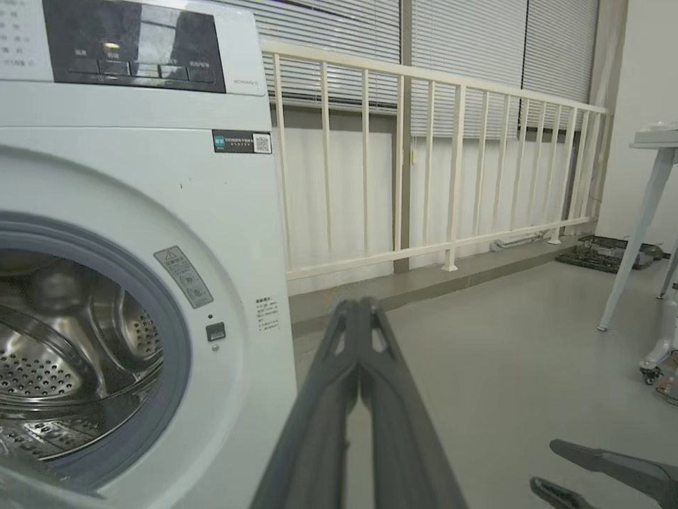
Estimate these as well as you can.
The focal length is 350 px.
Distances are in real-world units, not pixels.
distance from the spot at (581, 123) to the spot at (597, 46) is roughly 63.9 centimeters
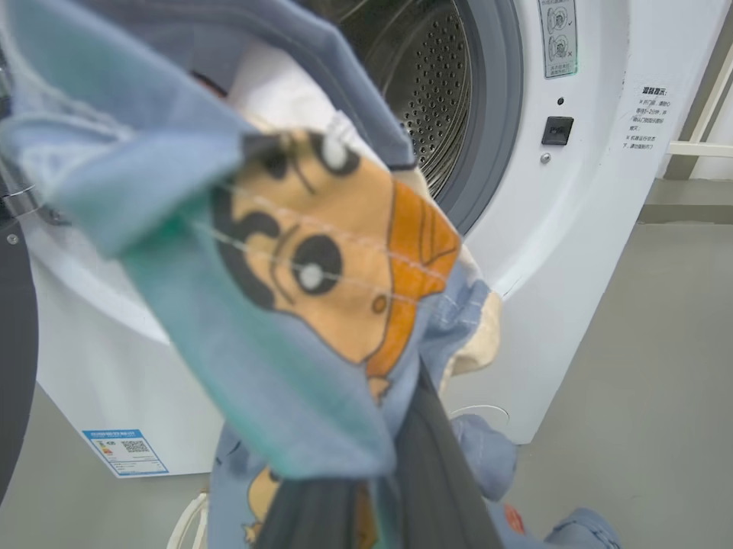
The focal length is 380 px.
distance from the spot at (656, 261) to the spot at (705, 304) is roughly 18.8 centimeters
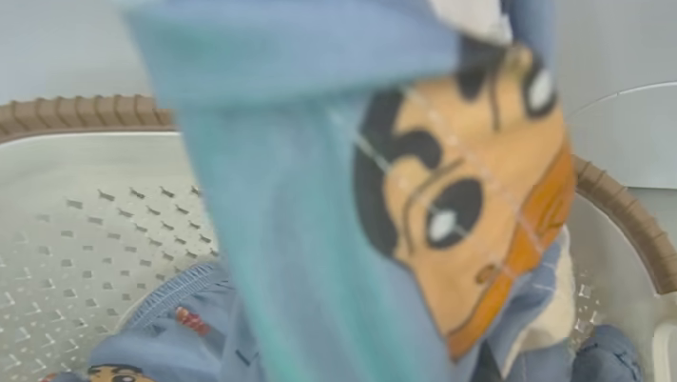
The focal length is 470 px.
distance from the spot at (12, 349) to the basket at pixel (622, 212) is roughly 25.2 centimeters
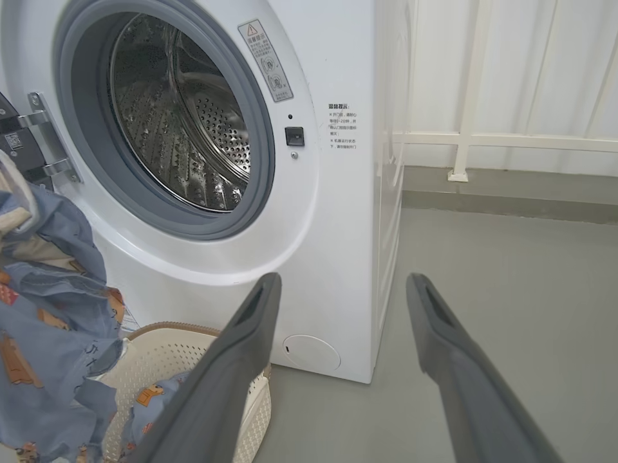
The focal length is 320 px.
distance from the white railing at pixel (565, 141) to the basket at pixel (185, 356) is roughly 118.0 centimeters
